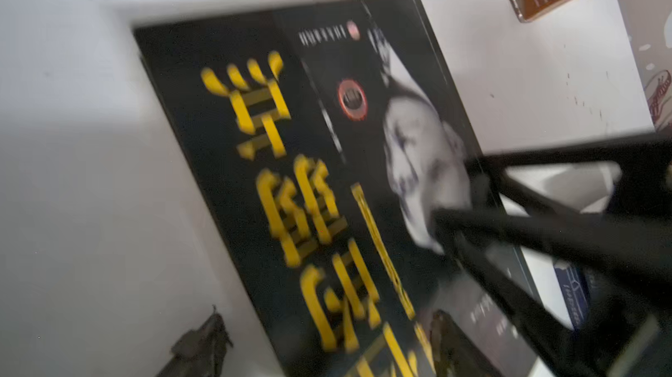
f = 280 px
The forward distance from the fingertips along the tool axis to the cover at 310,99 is 65 millimeters.
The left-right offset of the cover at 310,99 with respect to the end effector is 6 millimeters to the left.
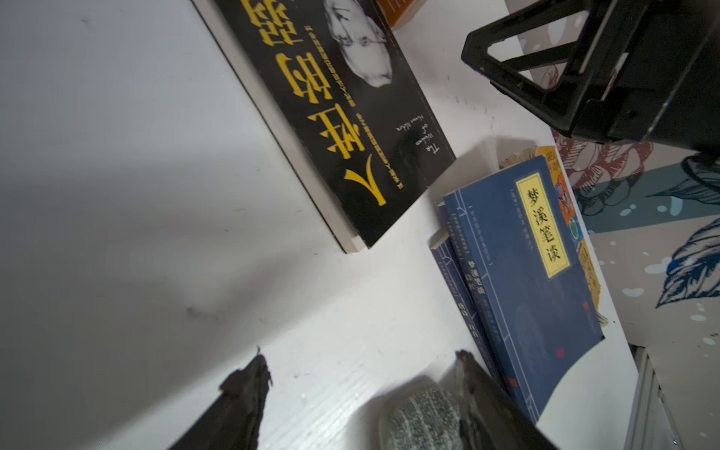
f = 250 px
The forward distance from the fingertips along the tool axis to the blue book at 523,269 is 121 millimeters.
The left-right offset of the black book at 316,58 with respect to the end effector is 29 millimeters to the left.
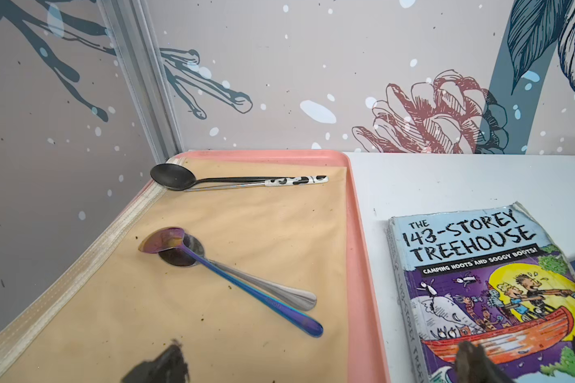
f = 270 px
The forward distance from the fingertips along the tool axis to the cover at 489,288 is 102 millimeters.
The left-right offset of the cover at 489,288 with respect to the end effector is 138 millimeters to the right.
